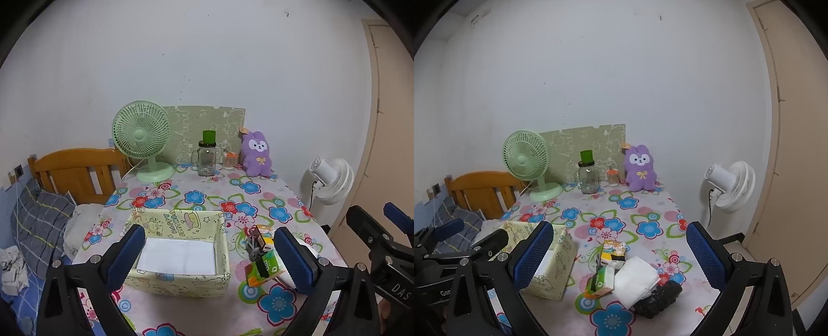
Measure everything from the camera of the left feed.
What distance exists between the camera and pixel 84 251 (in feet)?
0.950

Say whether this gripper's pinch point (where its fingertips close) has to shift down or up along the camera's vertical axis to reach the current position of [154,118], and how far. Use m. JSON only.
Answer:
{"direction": "up", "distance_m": 0.237}

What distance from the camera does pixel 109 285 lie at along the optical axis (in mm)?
55

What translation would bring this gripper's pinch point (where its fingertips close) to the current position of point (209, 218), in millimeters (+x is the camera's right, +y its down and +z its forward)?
(3, 45, 197)

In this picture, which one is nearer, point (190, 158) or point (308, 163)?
point (190, 158)

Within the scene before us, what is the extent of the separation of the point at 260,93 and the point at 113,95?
70.0 cm

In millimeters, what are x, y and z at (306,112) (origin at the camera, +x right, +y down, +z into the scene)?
(537, -373, 694)

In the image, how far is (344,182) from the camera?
0.592m

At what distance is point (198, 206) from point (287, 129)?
62.3cm

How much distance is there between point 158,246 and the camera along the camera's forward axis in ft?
1.099

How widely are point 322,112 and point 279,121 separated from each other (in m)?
0.315

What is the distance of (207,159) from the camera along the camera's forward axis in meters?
0.640

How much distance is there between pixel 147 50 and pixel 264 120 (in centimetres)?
66.5

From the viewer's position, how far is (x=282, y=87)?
2.064 feet

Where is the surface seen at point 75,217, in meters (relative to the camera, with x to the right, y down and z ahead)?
(-0.638, 0.179, 0.552)

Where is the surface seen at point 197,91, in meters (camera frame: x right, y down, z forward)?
(-0.049, -0.397, 0.627)

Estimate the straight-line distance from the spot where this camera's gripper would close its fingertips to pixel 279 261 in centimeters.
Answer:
21.3

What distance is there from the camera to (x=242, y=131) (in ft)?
2.347

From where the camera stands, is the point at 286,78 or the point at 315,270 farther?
the point at 286,78

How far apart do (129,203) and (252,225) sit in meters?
0.400

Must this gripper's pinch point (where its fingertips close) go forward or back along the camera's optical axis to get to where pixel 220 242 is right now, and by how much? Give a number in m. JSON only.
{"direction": "forward", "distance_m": 0.149}

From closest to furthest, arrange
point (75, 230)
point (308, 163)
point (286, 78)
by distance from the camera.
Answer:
point (75, 230)
point (286, 78)
point (308, 163)

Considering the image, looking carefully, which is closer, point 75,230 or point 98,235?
point 98,235

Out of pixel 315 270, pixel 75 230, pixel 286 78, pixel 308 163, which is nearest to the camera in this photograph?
pixel 315 270

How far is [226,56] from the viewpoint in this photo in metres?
0.548

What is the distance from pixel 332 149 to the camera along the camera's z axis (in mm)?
811

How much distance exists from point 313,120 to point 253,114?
0.383m
